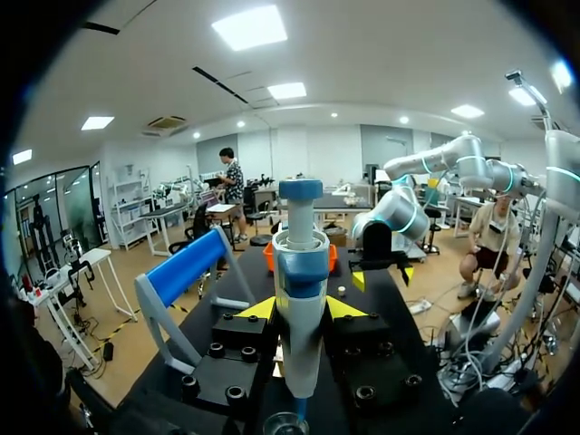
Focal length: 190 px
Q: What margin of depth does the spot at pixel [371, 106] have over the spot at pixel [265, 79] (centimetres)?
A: 101
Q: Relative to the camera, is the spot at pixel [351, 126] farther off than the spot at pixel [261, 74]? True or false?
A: True
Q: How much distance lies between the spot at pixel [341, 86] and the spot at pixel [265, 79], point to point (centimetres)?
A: 129
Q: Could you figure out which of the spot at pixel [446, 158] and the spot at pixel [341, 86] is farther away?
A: spot at pixel [341, 86]
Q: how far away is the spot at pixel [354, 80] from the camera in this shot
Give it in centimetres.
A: 232
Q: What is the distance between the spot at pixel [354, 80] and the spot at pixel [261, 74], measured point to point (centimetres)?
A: 145
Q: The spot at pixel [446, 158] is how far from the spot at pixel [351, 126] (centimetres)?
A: 513
